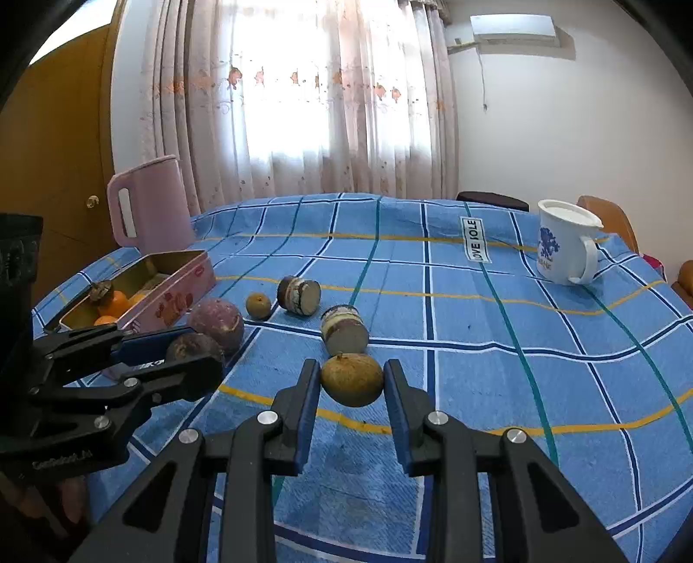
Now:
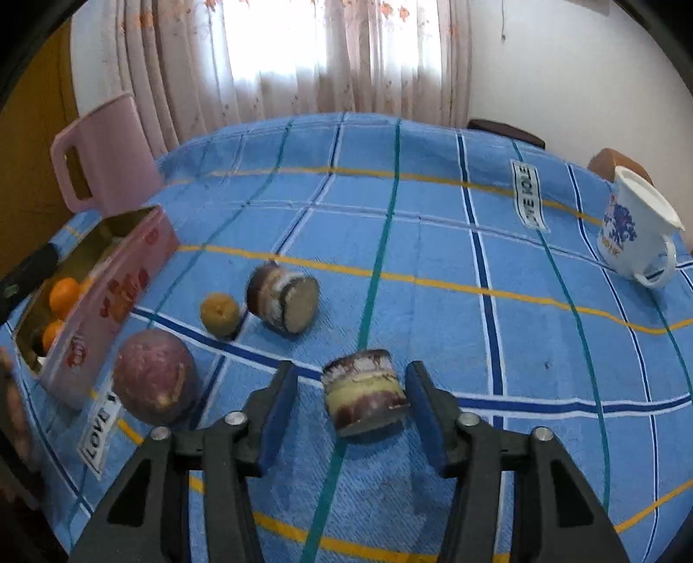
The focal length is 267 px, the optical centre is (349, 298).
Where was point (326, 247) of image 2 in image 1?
[326, 277]
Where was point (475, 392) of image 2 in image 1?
[414, 338]
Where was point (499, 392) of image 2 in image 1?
[431, 338]
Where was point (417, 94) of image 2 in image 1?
[409, 173]
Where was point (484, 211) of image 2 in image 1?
[438, 255]
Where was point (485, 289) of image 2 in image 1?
[428, 293]
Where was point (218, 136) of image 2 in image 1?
[243, 205]
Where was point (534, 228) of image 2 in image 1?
[478, 261]
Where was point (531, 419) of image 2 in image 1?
[456, 352]
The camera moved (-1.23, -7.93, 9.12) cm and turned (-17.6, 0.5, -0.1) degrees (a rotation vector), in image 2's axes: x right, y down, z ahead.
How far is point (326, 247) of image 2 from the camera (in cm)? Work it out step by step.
Same point in image 1: (326, 277)
Lens distortion: small
Without the rotation = (326, 277) rotated by (17.6, -0.5, 0.1) degrees = (322, 189)
Parallax in y = 189 - 247 = -58 px
Pixels from centre = 189 - 298 = -109 px
Depth = (focal length · move down - pixels from centre · move ahead) / parallax = (267 · (-7.93) - (-109) · 9.12) / (-58) = (-2117.31 - (-994.08)) / (-58) = -1123.23 / (-58) = 19.4 cm
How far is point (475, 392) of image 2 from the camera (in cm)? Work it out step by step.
Same point in image 1: (414, 338)
Lens distortion: too large to triangulate
Depth by eye ≈ 11.8 cm
